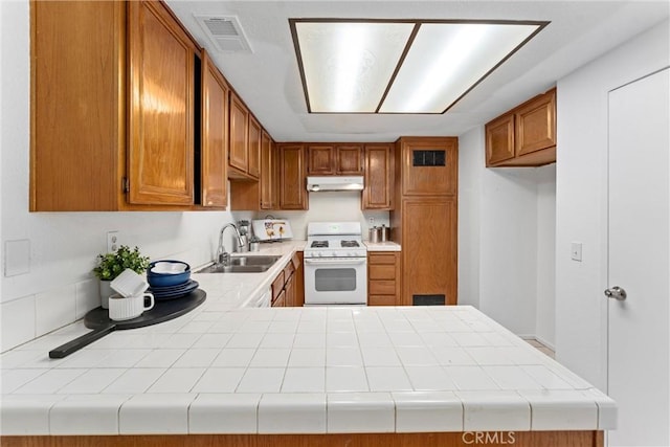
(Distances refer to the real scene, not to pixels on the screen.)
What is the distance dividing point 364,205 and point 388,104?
167cm

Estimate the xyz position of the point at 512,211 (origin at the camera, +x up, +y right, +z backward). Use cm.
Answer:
(12, 187, -302)

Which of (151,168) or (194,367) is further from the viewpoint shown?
(151,168)

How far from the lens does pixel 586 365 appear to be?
1.76 metres

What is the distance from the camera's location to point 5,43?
869 millimetres

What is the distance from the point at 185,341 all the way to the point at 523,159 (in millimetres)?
2865

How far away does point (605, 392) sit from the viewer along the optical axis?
1.65 meters

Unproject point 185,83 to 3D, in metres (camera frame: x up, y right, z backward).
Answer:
(0.66, -0.70, -1.35)

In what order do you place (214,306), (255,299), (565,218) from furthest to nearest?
1. (565,218)
2. (255,299)
3. (214,306)

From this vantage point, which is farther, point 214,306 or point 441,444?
point 214,306

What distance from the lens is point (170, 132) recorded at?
1.20m

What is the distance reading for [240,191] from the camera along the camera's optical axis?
299 cm

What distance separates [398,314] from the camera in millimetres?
1202

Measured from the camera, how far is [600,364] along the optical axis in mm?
1664

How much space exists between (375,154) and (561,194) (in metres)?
2.17

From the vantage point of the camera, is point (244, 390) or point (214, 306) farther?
point (214, 306)

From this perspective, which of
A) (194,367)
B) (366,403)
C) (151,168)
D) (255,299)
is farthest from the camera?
(255,299)

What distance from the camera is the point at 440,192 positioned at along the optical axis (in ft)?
11.5

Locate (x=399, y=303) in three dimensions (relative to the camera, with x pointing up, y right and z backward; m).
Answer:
(-0.97, 0.78, -3.49)

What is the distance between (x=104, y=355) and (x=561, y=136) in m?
2.68

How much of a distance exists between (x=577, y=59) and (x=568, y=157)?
0.59 metres

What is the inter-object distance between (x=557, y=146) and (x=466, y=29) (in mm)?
1204

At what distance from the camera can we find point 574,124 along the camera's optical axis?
185cm
